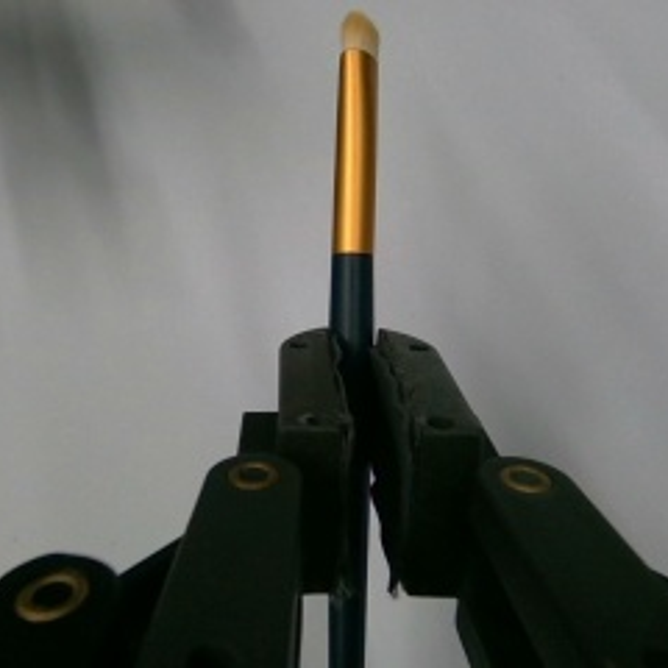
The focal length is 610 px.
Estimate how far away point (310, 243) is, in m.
0.196
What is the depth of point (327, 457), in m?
0.073
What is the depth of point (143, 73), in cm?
23.9
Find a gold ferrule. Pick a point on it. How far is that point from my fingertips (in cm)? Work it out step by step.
Where the fingertips would meet: at (339, 369), depth: about 11.2 cm
Gold ferrule: at (360, 65), depth: about 9.1 cm
Forward = object depth - fingertip depth = 9.1 - 11.2 = -2.1 cm
Right of the fingertips: about 0.2 cm
Down from the fingertips: about -4.7 cm
Distance = sqrt(forward^2 + right^2 + down^2) = sqrt((-2.1)^2 + 0.2^2 + (-4.7)^2) = 5.2 cm
